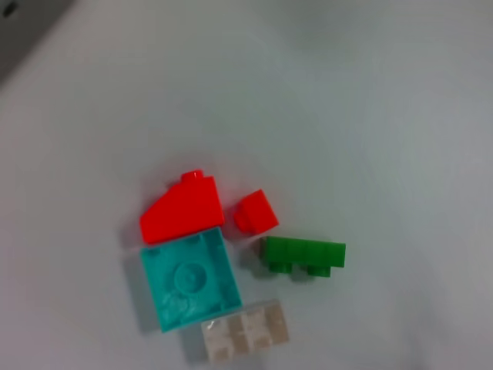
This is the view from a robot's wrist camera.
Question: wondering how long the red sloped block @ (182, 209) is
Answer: Somewhere around 3.1cm.

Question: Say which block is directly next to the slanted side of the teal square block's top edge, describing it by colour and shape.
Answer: The red sloped block is next to the top edge of the teal square block.

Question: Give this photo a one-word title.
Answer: Blocks

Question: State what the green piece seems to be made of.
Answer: Solid, shiny plastic

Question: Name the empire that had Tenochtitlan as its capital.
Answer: Tenochtitlan was the capital of the Aztec Empire.

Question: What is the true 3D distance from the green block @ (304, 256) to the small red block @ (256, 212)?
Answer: About 2.6cm, straight-line.

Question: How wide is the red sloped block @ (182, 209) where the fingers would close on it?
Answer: Roughly 2.0cm.

